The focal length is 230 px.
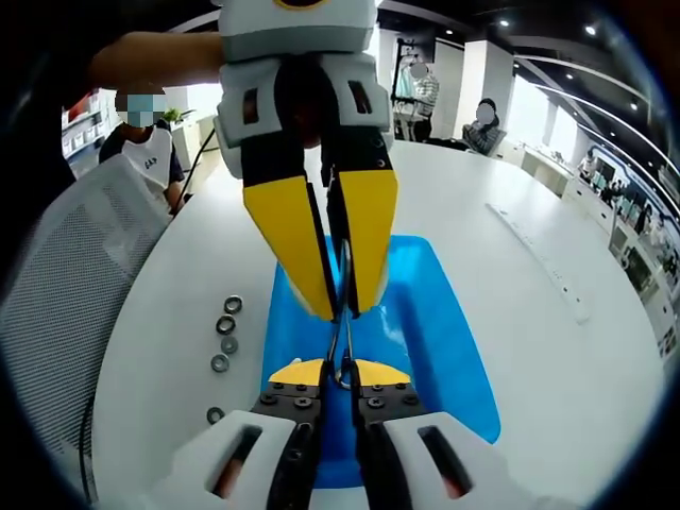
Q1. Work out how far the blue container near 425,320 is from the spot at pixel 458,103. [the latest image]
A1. 4.687m

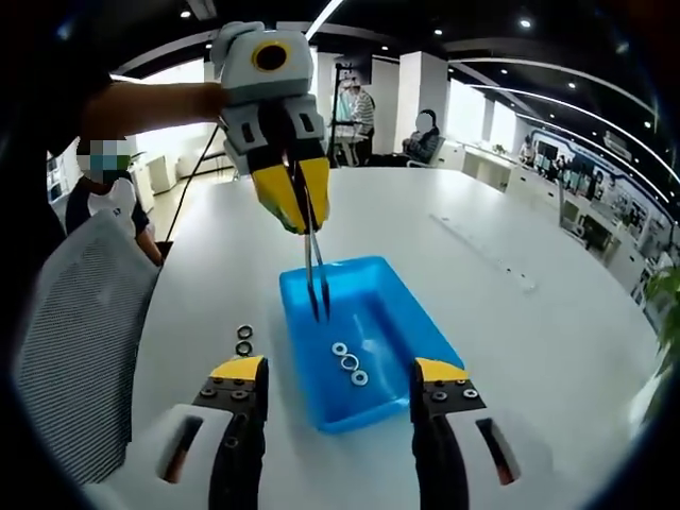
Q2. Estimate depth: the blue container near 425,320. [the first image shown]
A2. 0.168m

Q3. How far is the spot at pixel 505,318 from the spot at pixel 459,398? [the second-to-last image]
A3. 0.124m

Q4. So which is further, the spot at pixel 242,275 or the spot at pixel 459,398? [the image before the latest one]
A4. the spot at pixel 242,275

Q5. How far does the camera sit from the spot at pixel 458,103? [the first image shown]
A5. 3.061m

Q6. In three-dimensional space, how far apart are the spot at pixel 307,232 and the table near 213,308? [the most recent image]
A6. 0.201m

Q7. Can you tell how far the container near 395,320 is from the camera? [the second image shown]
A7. 0.236m

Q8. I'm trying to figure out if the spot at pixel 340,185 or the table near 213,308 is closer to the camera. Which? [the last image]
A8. the table near 213,308

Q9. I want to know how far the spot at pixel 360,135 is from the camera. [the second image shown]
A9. 2.193m

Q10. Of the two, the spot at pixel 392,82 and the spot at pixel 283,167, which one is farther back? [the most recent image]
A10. the spot at pixel 392,82

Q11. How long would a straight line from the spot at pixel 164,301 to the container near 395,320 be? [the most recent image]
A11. 0.316m

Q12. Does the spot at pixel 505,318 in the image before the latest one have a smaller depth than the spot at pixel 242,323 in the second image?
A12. yes

